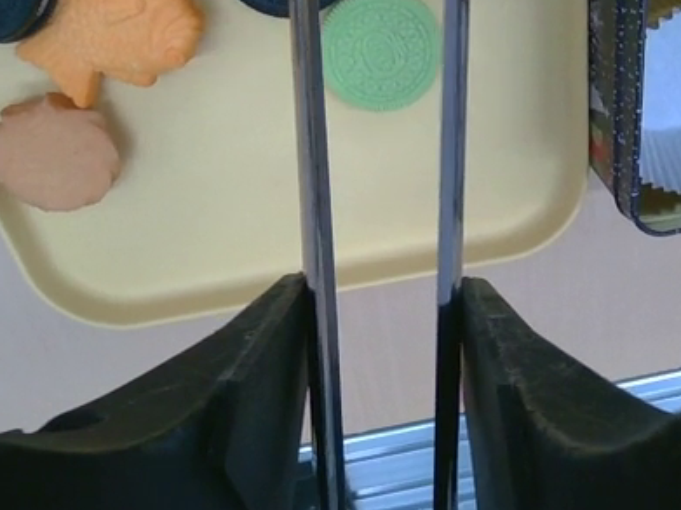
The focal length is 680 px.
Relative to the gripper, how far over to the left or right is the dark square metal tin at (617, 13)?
0.068 meters to the right.
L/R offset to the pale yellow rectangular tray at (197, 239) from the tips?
0.080 meters to the left.
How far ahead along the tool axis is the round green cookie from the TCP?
Approximately 0.111 meters.
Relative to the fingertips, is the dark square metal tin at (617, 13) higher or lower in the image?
Higher.
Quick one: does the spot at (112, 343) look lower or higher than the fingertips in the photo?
Lower.
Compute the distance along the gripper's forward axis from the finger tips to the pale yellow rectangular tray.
Approximately 0.082 meters.
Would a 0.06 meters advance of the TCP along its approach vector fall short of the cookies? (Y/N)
Y.
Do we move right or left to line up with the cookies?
Left.
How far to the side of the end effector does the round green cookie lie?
0.005 meters to the left.
